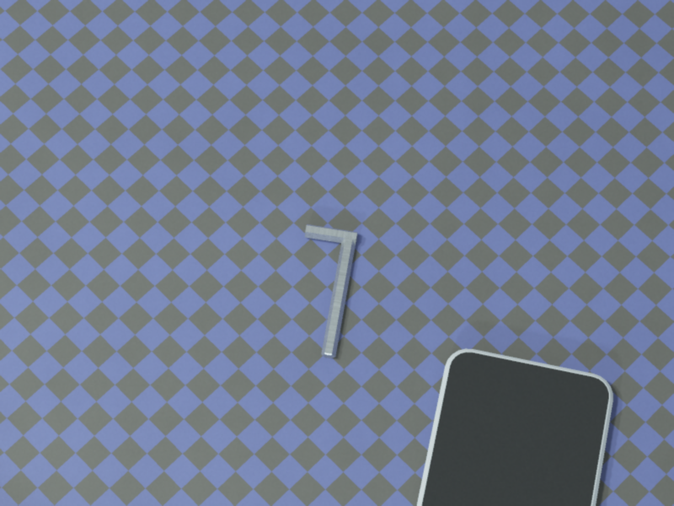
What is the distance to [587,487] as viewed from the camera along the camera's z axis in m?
0.802

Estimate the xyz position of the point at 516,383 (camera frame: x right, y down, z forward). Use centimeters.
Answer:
(8.0, 5.8, 82.0)

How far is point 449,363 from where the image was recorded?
2.702ft

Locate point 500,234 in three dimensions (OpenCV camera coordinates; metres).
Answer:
(0.076, -0.009, 0.855)

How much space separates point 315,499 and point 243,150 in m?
0.172

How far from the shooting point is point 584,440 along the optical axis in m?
0.810

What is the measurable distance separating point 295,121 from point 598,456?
21.4 centimetres

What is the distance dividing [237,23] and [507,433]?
24.3 centimetres

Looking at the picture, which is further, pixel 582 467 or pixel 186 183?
pixel 186 183

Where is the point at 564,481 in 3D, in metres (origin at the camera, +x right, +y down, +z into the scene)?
(0.099, 0.100, 0.803)

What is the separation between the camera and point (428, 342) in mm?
835

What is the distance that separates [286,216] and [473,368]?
0.115m

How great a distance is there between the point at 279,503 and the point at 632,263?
197mm

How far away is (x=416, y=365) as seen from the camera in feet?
2.728

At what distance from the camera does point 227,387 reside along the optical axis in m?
0.828

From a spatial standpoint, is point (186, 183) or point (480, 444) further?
point (186, 183)

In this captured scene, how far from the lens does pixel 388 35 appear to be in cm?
89.3

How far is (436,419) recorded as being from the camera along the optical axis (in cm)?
81.4

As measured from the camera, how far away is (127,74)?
886 millimetres

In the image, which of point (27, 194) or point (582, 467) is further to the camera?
point (27, 194)

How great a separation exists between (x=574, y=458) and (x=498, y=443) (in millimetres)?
34
